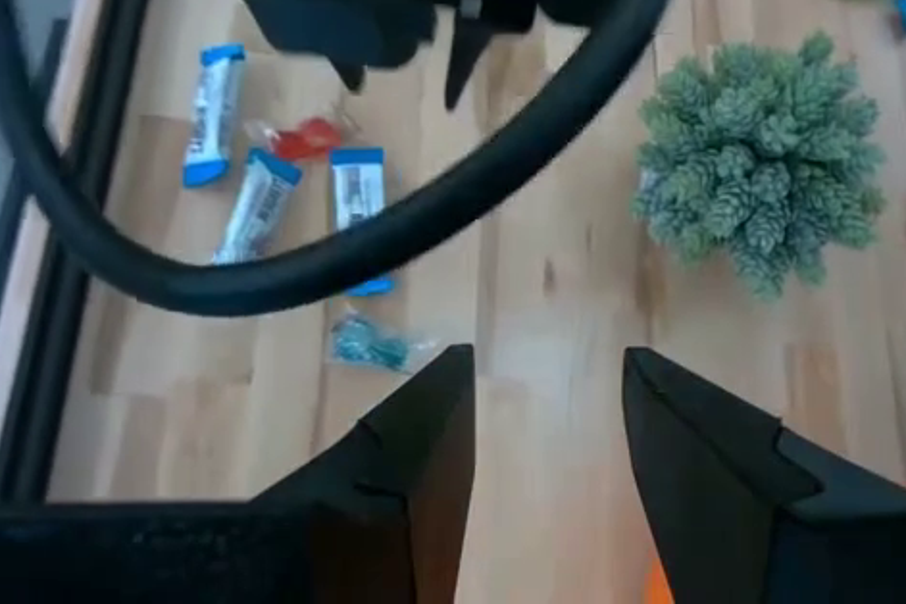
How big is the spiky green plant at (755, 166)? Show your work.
Real size ≈ 14.3 cm
Edges: (740, 45), (773, 299)
Size in pixels = √((773 − 740)² + (299 − 45)²) = 256 px
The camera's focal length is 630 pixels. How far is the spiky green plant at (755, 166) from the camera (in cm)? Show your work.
Distance = focal length × real size / size in pixels = 630 × 14.3 / 256 = 35.2 cm
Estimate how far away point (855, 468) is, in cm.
6.5
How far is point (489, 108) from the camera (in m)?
0.439
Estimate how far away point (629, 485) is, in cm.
39.2
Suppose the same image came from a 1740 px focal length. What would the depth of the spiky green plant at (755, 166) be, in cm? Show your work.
Distance = focal length × real size / size in pixels = 1740 × 14.3 / 256 = 97.2 cm
